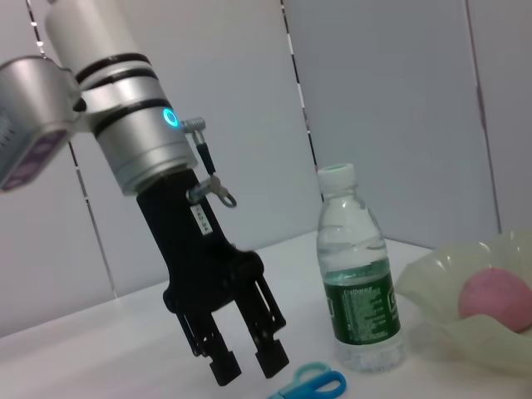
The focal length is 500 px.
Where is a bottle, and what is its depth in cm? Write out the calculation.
Pixel: (353, 261)
Edges: (336, 166), (373, 372)
Apparent size = sqrt((373 - 336)^2 + (372 - 166)^2) = 209 px
Physical size ≈ 17.8 cm
Depth = focal length * physical size / apparent size = 500 * 17.8 / 209 = 42.6 cm
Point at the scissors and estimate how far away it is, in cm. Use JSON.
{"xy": [307, 386], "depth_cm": 42.2}
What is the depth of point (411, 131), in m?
0.680
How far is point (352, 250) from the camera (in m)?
0.415
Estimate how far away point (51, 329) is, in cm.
72.8
